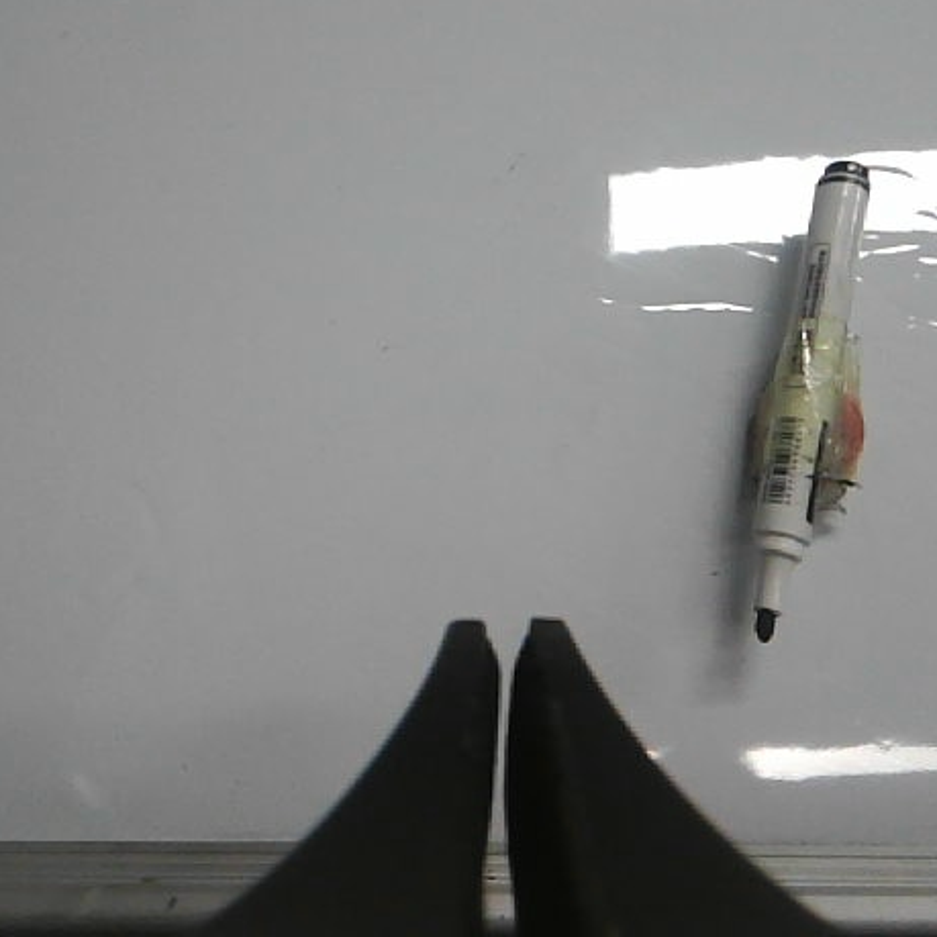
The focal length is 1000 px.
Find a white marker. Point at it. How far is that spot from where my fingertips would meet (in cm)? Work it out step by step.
Where the fingertips would meet: pixel (501, 692), depth ≈ 11.6 cm
White marker: pixel (811, 411), depth ≈ 26.0 cm
Forward = object depth - fingertip depth = 26.0 - 11.6 = 14.4 cm
Right of the fingertips ≈ 7.9 cm
Down from the fingertips ≈ -3.2 cm
Distance = √(forward² + right² + down²) = √(14.4² + 7.9² + (-3.2)²) = 16.7 cm
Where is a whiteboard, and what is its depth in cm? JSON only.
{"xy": [315, 309], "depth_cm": 29.6}
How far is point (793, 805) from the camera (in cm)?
25.1
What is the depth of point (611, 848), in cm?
7.1
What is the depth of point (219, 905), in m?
0.238
